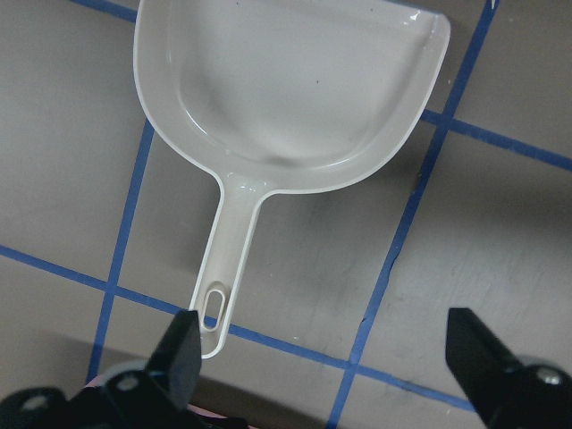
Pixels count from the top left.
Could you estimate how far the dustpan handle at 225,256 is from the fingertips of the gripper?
16.2 cm
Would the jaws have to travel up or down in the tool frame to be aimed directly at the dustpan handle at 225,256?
down
